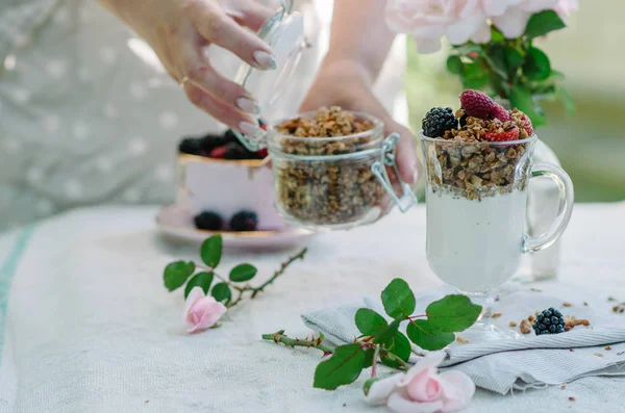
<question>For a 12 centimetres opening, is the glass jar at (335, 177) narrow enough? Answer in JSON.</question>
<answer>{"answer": true}</answer>
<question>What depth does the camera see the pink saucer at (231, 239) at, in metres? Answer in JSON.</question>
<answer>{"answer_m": 1.128}</answer>
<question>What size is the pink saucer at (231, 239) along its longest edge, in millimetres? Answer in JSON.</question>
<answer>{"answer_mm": 135}</answer>
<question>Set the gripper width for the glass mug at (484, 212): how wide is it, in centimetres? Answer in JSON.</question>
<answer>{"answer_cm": 10.0}</answer>
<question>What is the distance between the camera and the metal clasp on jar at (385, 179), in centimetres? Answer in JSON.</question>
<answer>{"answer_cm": 100.9}</answer>
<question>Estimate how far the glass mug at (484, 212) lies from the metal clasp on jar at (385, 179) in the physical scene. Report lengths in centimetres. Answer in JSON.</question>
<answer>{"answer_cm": 15.7}</answer>
